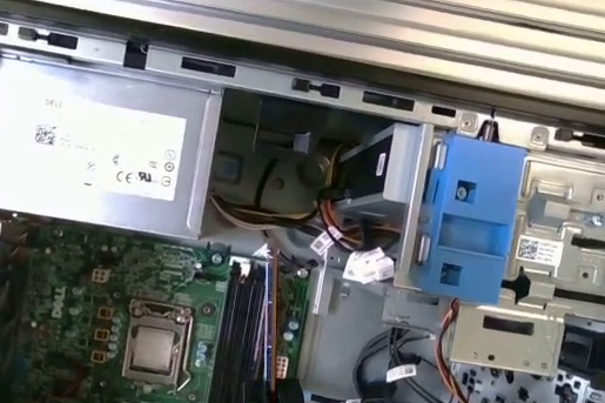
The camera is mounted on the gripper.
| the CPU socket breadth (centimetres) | 5.1 |
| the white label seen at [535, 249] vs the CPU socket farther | CPU socket |
